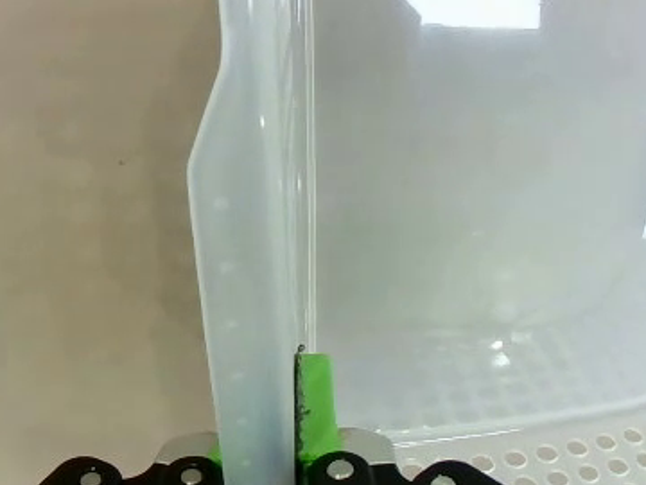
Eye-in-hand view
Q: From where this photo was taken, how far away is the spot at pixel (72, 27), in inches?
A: Roughly 5.8 inches.
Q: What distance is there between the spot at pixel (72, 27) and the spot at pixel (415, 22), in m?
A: Roughly 0.086 metres.
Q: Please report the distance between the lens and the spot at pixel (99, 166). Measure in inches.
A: Roughly 6.5 inches.
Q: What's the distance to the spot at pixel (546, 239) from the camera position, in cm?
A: Roughly 19.2 centimetres.
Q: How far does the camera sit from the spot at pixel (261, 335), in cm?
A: Roughly 10.6 centimetres.
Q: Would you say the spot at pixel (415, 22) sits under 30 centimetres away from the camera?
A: Yes.
